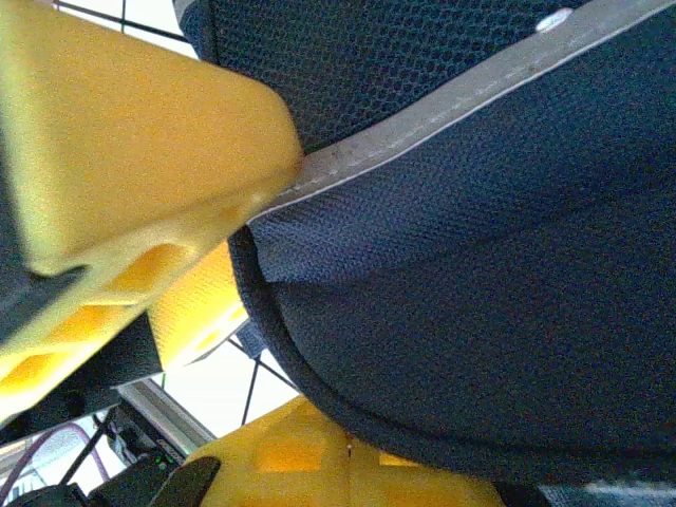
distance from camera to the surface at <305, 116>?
About 3.5 in.
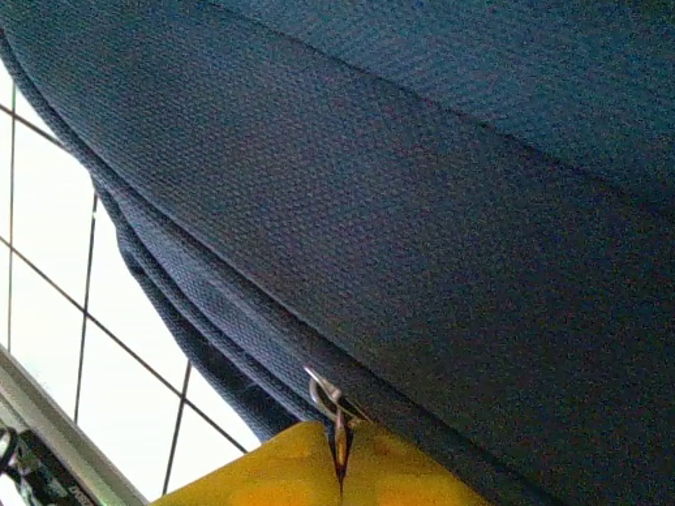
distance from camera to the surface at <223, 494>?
About 2.7 in.
